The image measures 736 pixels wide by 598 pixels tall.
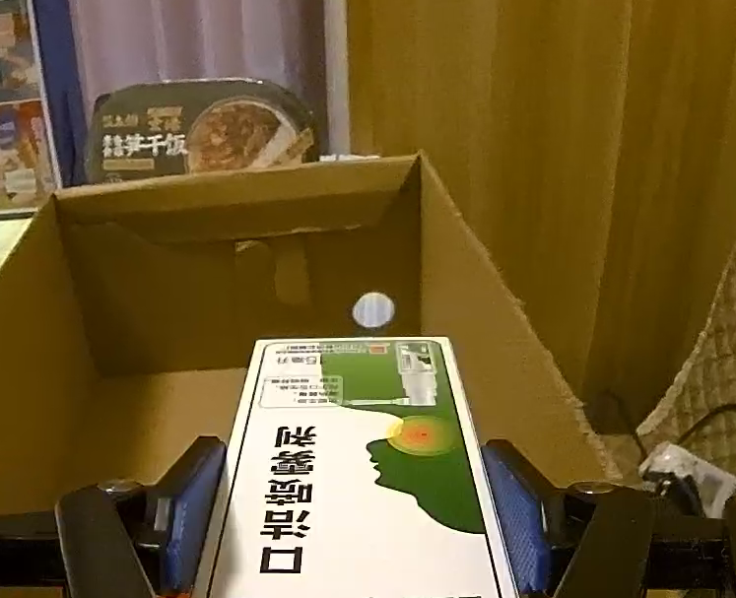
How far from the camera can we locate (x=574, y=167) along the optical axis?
2.610 feet

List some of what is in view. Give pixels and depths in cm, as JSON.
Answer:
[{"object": "cardboard box", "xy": [451, 234], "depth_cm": 34.3}, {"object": "green-and-white carton", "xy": [363, 503], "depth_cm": 12.4}]

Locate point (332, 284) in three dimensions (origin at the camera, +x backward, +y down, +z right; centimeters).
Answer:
(-43.2, -0.9, -2.1)

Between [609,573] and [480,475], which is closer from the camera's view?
[609,573]

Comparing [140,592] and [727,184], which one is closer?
[140,592]

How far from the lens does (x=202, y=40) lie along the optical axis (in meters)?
1.477

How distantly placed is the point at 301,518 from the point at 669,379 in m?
0.957

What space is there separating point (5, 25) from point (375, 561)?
61.8 centimetres

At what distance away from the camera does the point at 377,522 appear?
0.389 ft

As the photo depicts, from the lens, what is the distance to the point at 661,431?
2.959 feet

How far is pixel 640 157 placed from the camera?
797 millimetres

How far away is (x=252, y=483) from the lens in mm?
128

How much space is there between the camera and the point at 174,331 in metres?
0.434

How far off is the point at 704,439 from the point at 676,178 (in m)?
0.313

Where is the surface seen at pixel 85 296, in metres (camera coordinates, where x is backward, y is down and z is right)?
(-0.413, -0.001, -0.167)

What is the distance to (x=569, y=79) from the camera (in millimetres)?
741

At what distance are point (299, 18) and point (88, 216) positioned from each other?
1.198m

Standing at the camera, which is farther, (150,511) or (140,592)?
(150,511)
